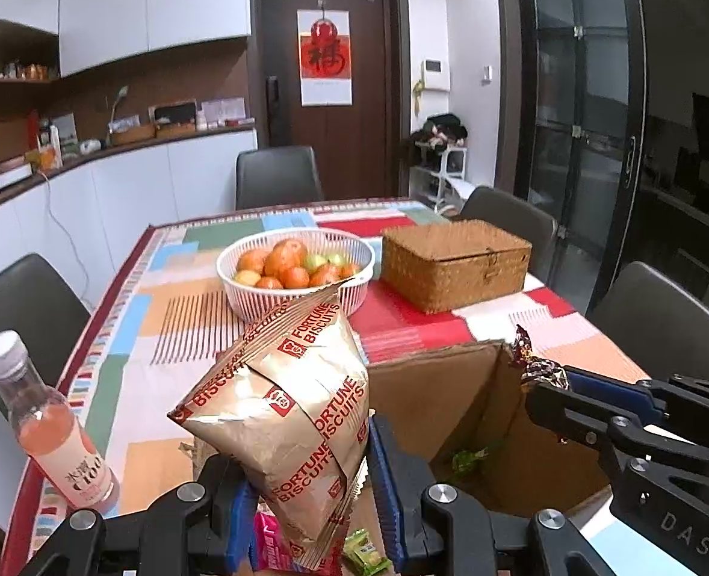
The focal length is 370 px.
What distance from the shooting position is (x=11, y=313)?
52.4 cm

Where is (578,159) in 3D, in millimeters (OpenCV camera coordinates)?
(1040, -616, 1420)

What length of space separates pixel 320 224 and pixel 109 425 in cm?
73.7

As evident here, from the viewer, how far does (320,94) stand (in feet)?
7.012

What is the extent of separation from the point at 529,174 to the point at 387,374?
190.5cm

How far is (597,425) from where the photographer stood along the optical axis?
109 millimetres

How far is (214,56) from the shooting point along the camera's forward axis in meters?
1.682

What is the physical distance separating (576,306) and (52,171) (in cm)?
242.2

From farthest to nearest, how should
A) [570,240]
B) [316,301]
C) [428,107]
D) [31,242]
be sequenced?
1. [428,107]
2. [570,240]
3. [31,242]
4. [316,301]

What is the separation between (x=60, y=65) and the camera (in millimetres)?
1165

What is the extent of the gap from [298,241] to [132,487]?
0.500 m

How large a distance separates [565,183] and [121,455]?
75.33 inches

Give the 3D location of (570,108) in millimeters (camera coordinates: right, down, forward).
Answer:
(1020, -860, 1375)

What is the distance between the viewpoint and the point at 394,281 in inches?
25.31

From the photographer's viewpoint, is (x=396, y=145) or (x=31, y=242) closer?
(x=31, y=242)

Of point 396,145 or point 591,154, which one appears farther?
point 396,145

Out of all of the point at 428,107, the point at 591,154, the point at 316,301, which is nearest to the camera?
the point at 316,301

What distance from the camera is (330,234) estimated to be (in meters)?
0.696

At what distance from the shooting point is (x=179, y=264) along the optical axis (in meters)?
0.752

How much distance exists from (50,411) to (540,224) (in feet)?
2.991

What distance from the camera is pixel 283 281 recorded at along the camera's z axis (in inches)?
20.84

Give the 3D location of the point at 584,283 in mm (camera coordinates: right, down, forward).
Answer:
(1105, -51, 1531)

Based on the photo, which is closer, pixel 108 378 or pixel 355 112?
pixel 108 378
